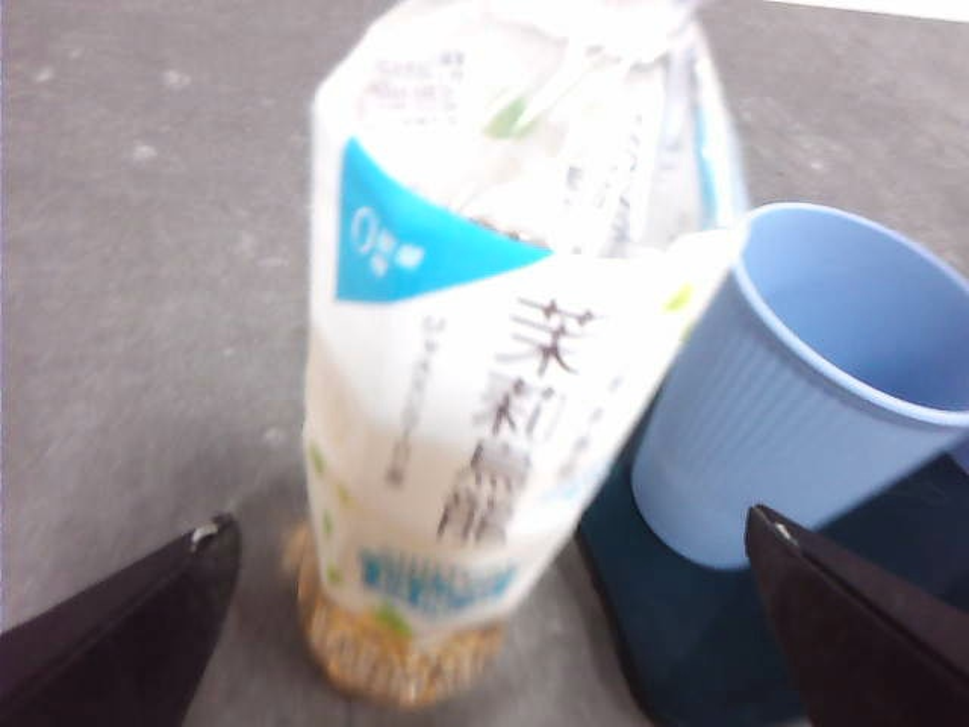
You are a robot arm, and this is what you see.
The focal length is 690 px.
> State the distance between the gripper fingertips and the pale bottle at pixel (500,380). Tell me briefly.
My estimate: 4.0 cm.
